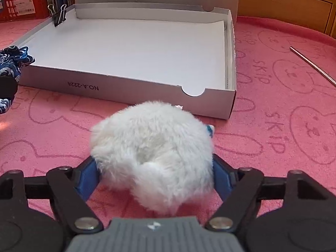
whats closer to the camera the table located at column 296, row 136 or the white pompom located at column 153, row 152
white pompom
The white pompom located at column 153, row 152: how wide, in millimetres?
67
